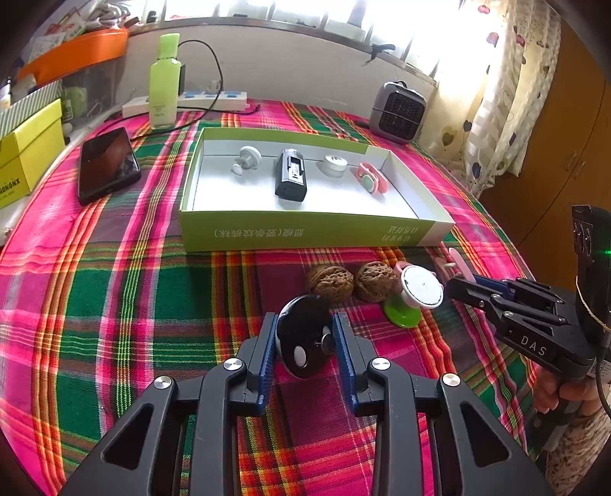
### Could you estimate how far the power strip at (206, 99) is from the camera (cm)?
32.8 cm.

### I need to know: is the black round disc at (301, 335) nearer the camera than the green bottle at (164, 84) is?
Yes.

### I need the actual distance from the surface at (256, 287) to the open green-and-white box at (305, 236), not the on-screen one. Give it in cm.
5.0 cm.

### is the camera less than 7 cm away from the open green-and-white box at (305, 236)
No.

